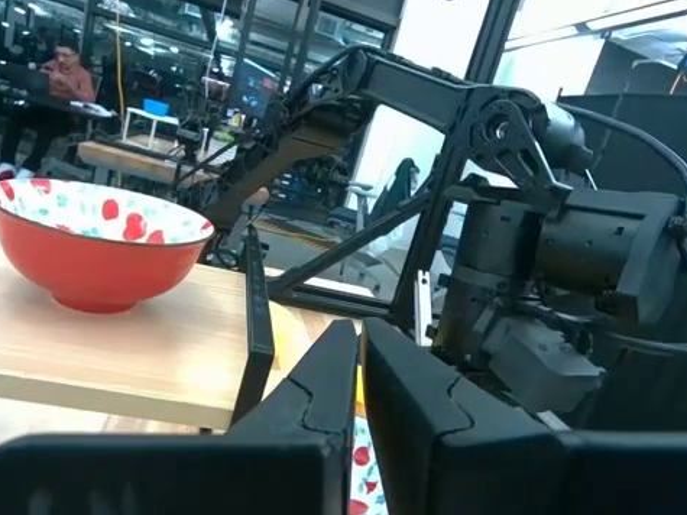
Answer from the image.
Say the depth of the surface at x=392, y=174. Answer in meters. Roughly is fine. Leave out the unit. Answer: 3.62
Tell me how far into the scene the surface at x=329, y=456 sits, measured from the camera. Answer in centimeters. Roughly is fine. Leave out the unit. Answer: 3
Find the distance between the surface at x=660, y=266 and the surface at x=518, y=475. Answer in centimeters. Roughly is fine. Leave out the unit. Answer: 28
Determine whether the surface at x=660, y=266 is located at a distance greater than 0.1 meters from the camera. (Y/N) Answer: Y
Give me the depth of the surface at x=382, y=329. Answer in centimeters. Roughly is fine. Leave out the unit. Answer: 10
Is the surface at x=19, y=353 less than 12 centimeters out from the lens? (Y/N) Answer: N
